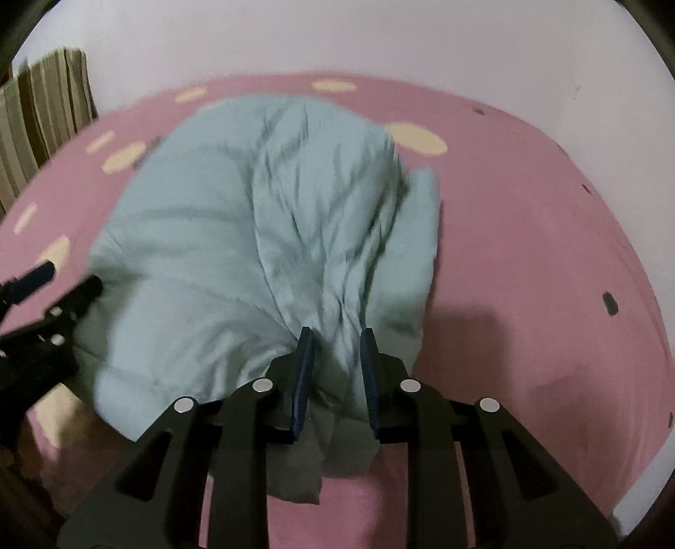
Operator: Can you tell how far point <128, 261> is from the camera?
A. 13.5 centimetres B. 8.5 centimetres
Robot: A. 13.5 centimetres
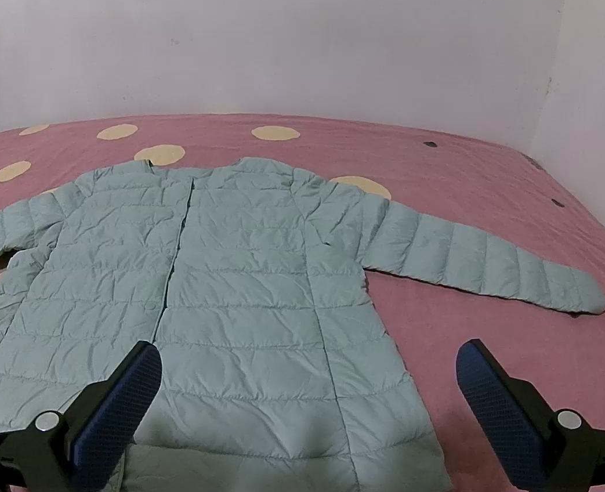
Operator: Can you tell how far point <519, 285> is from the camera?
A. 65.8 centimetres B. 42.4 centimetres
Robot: B. 42.4 centimetres
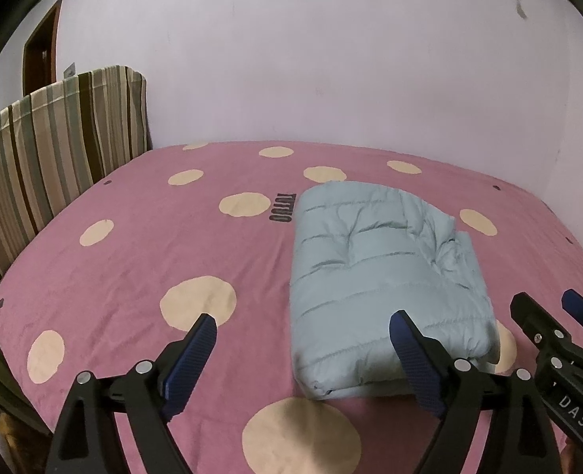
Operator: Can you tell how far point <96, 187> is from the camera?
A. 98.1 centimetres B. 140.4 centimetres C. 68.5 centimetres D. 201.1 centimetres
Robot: C. 68.5 centimetres
